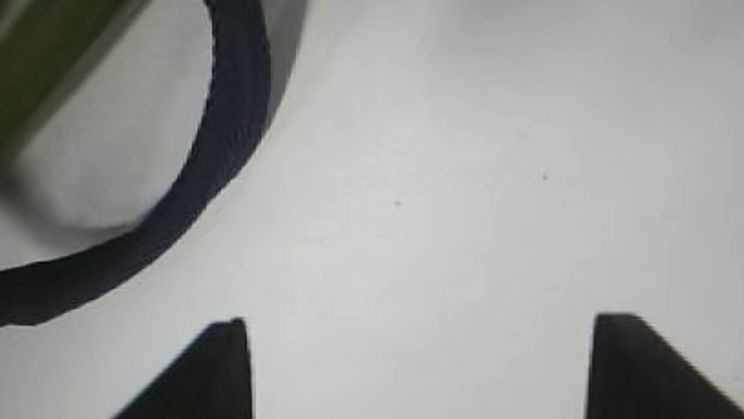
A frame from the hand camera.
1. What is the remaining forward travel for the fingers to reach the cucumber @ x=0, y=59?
about 9.0 cm
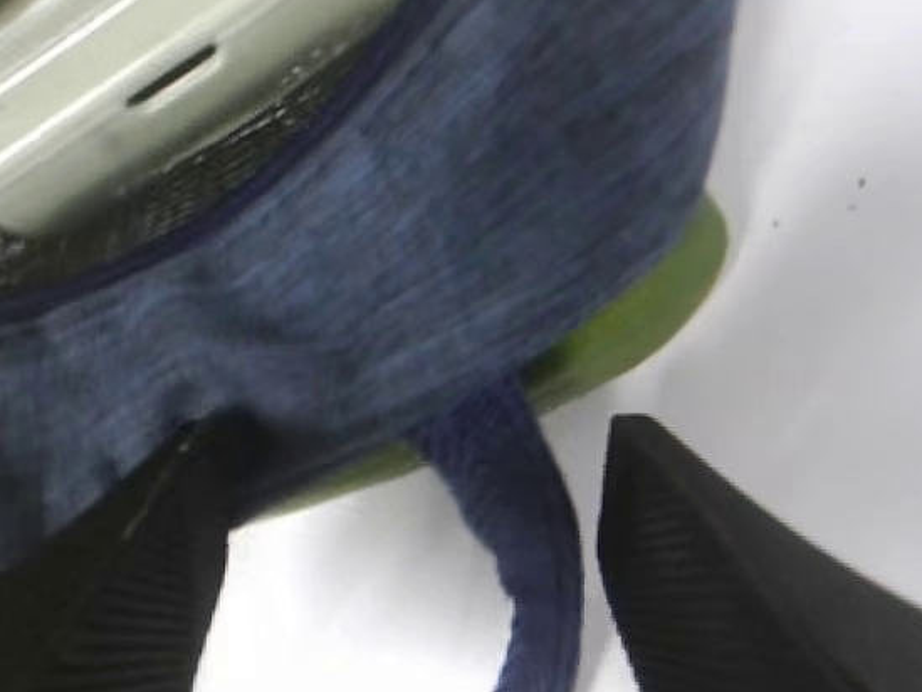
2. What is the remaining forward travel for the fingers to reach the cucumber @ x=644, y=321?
about 3.7 cm
